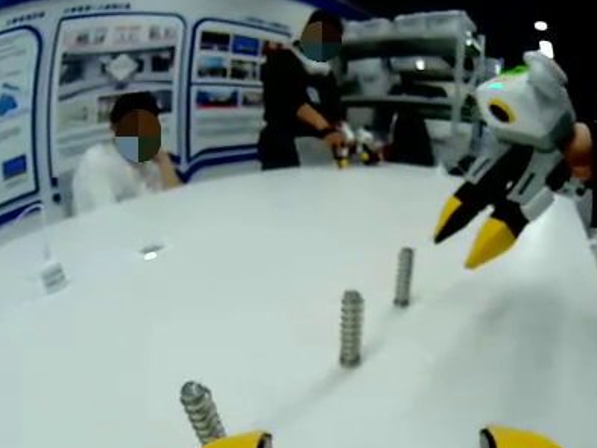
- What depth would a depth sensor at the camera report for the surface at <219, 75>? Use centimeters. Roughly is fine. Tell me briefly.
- Approximately 224cm.
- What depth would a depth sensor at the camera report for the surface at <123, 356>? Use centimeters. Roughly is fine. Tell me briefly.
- Approximately 23cm.
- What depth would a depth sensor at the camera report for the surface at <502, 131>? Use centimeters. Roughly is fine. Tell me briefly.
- Approximately 25cm.
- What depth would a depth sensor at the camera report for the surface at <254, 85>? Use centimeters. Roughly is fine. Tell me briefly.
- Approximately 248cm.
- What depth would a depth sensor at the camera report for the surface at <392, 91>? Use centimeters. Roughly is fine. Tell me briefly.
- Approximately 260cm.
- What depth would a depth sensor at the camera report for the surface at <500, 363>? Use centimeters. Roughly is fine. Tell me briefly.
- Approximately 20cm.
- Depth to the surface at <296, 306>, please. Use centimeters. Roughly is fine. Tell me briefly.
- Roughly 30cm from the viewpoint.
